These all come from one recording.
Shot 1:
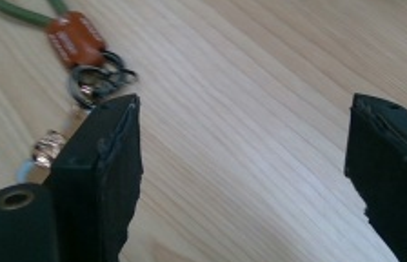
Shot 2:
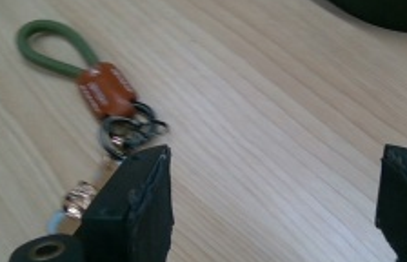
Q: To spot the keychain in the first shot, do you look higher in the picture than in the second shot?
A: yes
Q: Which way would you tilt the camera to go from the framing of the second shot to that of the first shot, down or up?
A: down
